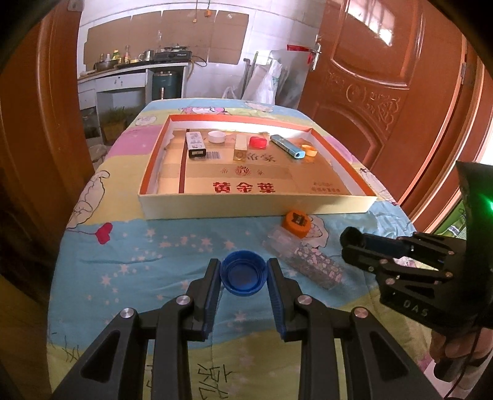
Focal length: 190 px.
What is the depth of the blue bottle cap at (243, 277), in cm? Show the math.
True size ≈ 3.0 cm
Edges: (241, 250), (246, 296)
Size in the image = sqrt((246 - 241)^2 + (296 - 250)^2) = 46 px
Depth = focal length * true size / size in the image = 190 * 3.0 / 46 = 12.4 cm
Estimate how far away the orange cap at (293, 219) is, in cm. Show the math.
True size ≈ 3.0 cm
Edges: (285, 214), (309, 231)
Size in the image = sqrt((309 - 285)^2 + (231 - 214)^2) = 29 px
Depth = focal length * true size / size in the image = 190 * 3.0 / 29 = 19.7 cm
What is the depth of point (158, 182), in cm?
20.6
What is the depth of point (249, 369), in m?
0.101
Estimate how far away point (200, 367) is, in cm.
9.6
